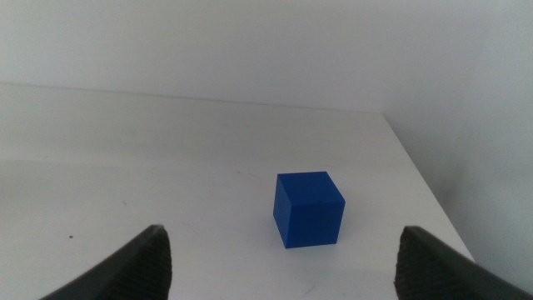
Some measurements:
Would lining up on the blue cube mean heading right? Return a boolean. True
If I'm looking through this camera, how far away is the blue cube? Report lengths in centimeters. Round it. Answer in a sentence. I'd say 33 cm.
